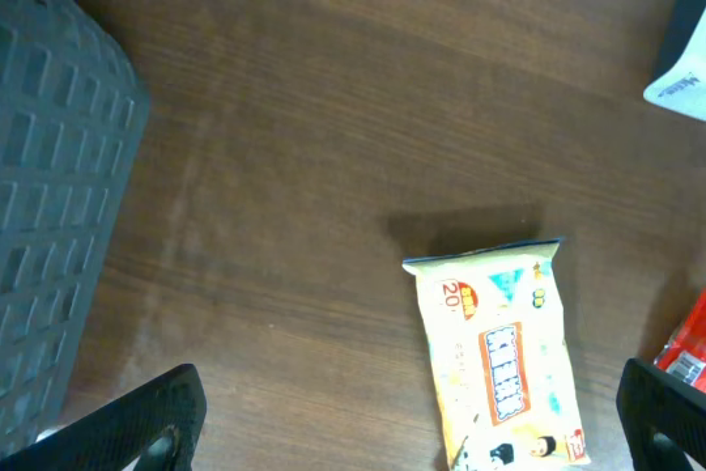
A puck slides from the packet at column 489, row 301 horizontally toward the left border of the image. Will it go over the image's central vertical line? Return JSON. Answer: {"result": "yes"}
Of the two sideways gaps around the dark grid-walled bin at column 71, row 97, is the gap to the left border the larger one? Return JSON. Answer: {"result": "no"}
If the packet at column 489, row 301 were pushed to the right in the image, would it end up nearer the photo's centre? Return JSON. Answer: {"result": "no"}
